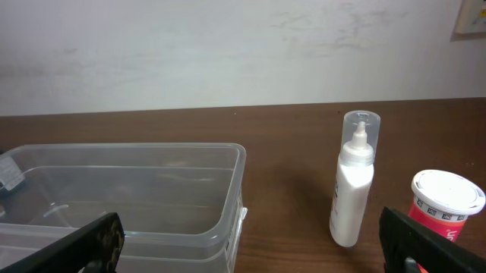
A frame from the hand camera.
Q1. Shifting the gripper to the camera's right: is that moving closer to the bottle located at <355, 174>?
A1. Yes

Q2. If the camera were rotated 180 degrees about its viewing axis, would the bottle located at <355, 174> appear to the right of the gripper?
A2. No

